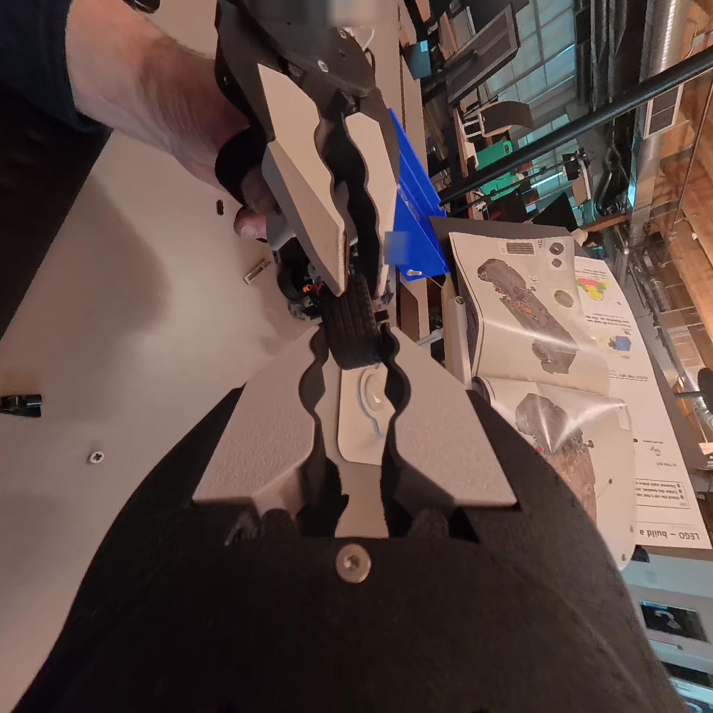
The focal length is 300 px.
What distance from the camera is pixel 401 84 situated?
970 mm

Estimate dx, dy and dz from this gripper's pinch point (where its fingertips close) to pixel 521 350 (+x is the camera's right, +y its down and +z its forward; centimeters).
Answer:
(20.6, 0.7, 22.3)

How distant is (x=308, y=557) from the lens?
5.0cm

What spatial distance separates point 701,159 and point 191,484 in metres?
7.22

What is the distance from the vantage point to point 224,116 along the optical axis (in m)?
0.17

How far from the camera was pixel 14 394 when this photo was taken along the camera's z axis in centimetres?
18.2

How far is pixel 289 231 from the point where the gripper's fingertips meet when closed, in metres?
0.06

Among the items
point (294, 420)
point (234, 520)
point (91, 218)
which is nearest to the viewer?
point (234, 520)

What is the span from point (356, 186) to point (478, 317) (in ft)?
0.89

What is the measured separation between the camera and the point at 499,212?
2.65 meters

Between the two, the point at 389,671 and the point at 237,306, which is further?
the point at 237,306

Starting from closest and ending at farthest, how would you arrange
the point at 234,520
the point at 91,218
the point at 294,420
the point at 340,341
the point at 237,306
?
the point at 234,520
the point at 294,420
the point at 340,341
the point at 91,218
the point at 237,306

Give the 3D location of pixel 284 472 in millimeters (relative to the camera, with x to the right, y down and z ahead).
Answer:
(-16, 26, 68)

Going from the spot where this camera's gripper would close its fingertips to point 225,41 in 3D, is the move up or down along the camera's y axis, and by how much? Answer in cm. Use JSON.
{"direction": "up", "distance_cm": 11.2}

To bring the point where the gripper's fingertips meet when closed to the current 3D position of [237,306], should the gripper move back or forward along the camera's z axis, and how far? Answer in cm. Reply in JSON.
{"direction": "forward", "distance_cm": 17.6}

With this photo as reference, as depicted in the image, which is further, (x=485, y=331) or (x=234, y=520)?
(x=485, y=331)

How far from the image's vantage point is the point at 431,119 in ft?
13.73

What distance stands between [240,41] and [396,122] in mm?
604

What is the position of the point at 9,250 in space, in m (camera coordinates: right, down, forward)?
(-0.212, -0.065, 0.183)

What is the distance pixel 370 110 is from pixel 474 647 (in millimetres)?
213

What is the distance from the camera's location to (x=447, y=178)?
327.0cm

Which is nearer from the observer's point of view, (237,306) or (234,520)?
(234,520)

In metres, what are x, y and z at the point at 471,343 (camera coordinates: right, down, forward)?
(0.146, -0.016, 0.378)

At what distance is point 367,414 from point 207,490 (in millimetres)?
424

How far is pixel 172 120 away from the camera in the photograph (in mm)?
183

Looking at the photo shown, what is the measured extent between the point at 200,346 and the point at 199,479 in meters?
0.25

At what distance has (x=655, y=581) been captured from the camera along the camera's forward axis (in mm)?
4532
